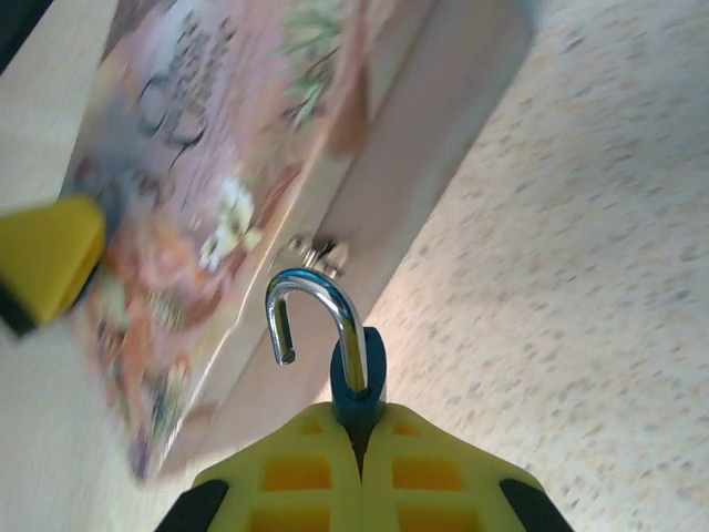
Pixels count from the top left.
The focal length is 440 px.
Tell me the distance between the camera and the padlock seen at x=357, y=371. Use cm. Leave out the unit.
8.1
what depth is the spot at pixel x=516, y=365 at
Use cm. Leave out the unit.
17.5
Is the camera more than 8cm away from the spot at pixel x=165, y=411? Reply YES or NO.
YES.
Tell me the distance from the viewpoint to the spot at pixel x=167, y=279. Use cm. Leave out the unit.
17.9
